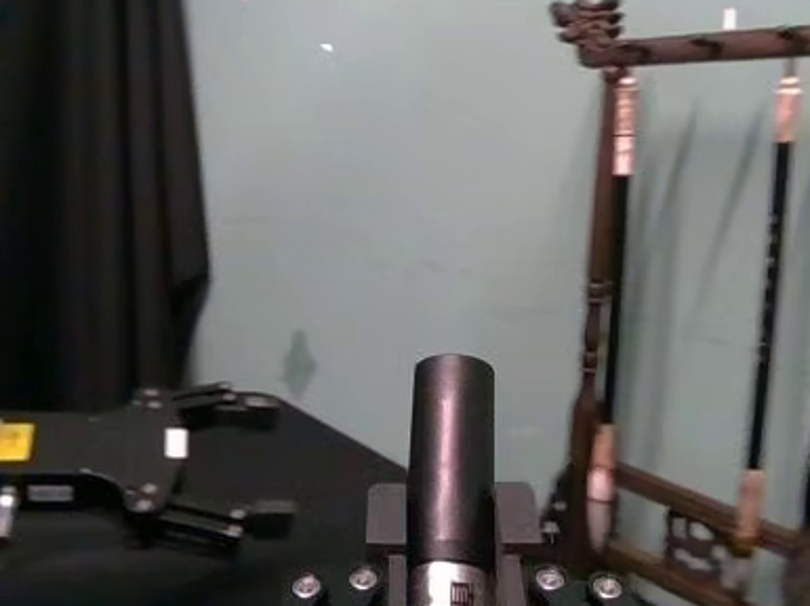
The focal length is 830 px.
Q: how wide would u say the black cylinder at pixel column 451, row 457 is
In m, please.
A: 0.016 m
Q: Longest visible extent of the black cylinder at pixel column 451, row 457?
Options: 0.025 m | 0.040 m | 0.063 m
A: 0.040 m
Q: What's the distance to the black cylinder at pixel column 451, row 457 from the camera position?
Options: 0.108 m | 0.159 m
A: 0.159 m
